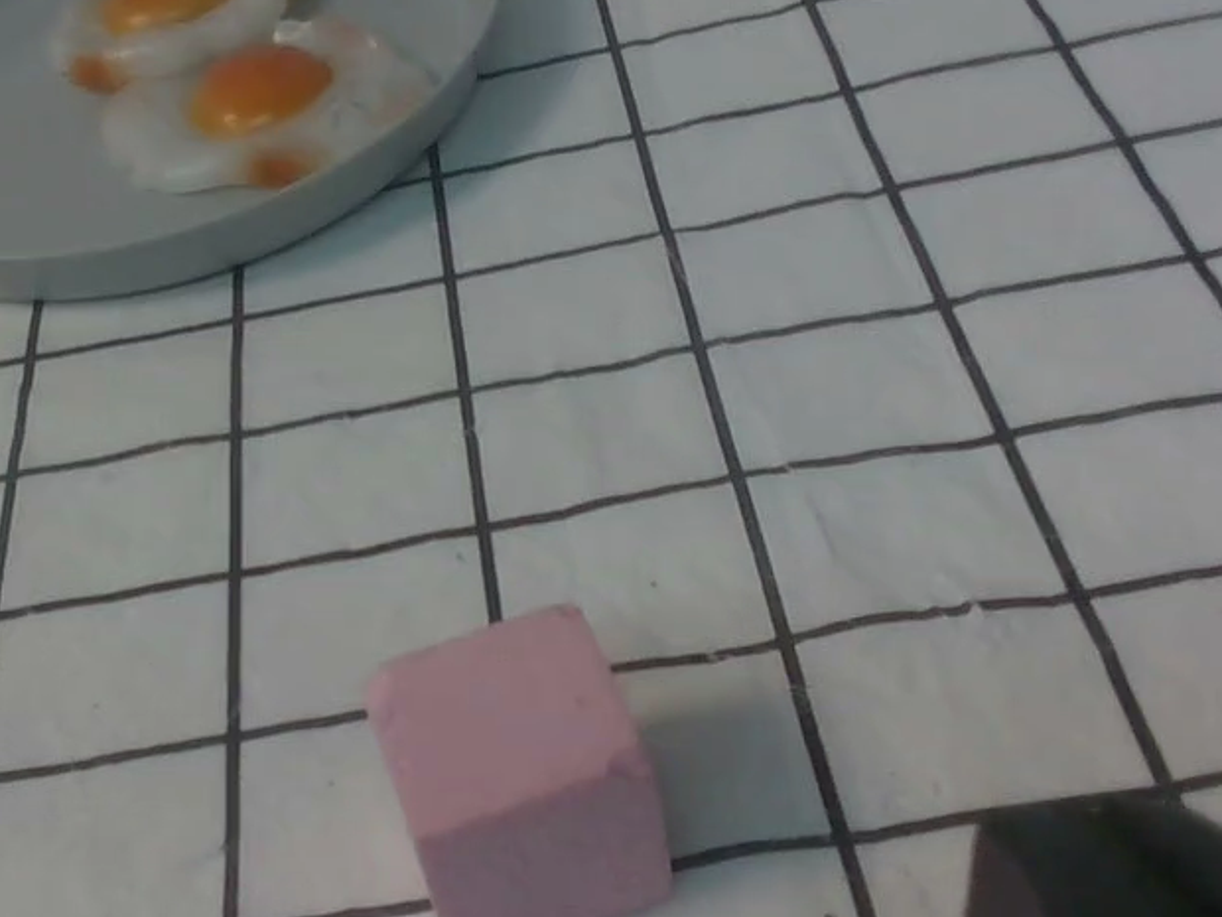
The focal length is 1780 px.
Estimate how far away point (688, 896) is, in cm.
27.0
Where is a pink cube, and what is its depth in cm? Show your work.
Position in the image: (531, 783)
Edges: (407, 823), (643, 744)
Apparent span = √((643 − 407)² + (823 − 744)²) = 249 px
Real span ≈ 3.4 cm
Distance = focal length × real span ÷ apparent span = 1780 × 3.4 ÷ 249 = 24.3 cm
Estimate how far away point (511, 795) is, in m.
0.24
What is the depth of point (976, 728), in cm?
28.0
